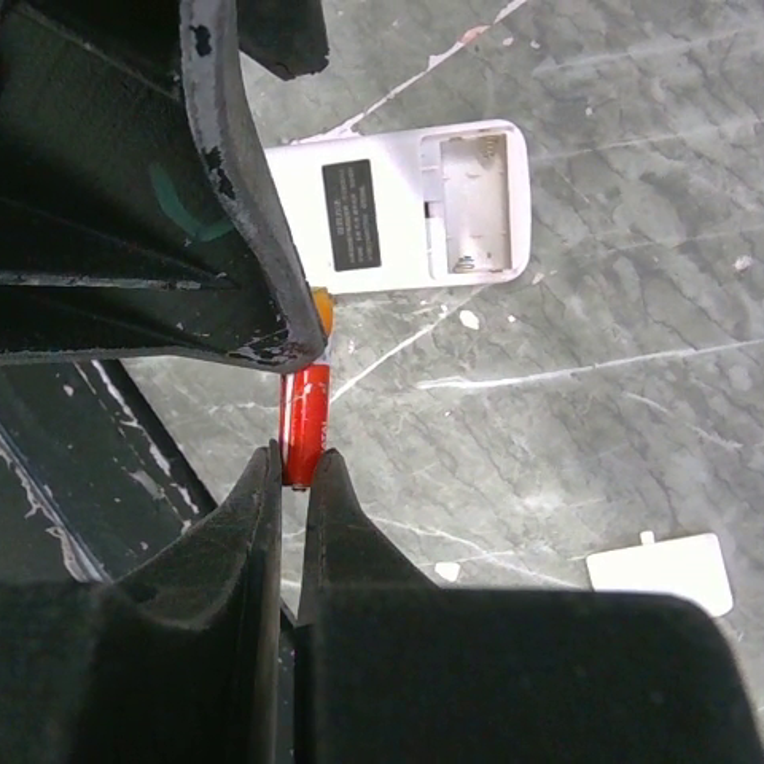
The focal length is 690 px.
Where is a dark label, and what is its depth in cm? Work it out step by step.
Location: (352, 210)
Edges: (346, 162), (357, 268)
Apparent span = sqrt((357 - 346)^2 + (268 - 162)^2) = 107 px
Real span ≈ 3.6 cm
Distance = focal length * real span / apparent span = 690 * 3.6 / 107 = 23.2 cm
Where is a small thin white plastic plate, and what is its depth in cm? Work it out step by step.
Location: (675, 565)
Edges: (589, 572), (726, 575)
Apparent span = sqrt((726 - 589)^2 + (575 - 572)^2) = 137 px
Real span ≈ 5.0 cm
Distance = focal length * real span / apparent span = 690 * 5.0 / 137 = 25.2 cm
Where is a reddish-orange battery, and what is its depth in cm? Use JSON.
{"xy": [304, 389], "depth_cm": 13.7}
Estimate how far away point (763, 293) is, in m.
0.24
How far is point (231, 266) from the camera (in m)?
0.11
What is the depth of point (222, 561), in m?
0.09
